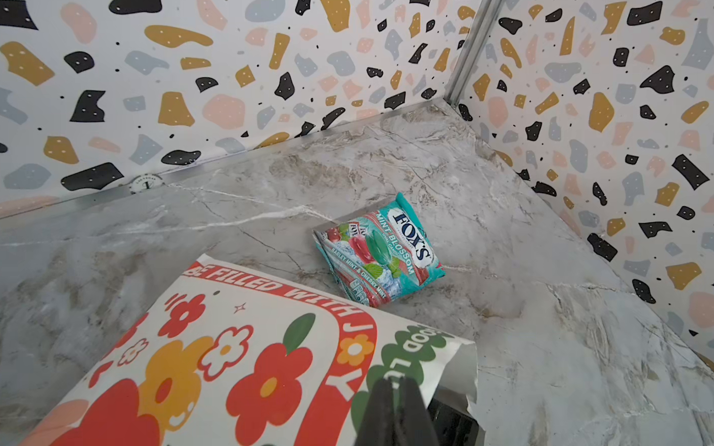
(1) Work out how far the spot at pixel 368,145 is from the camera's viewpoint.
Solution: Approximately 0.609 metres.
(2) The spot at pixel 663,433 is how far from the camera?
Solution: Approximately 0.417 metres.
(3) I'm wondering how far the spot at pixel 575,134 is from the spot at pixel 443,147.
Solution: Approximately 0.250 metres.
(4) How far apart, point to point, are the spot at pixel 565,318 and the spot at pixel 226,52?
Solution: Approximately 0.587 metres.
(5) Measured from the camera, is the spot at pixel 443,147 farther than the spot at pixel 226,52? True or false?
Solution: True.
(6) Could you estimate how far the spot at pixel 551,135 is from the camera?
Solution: Approximately 0.626 metres.
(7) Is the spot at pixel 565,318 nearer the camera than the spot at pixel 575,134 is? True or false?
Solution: True.
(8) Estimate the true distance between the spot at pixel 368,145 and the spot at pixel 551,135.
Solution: Approximately 0.368 metres.
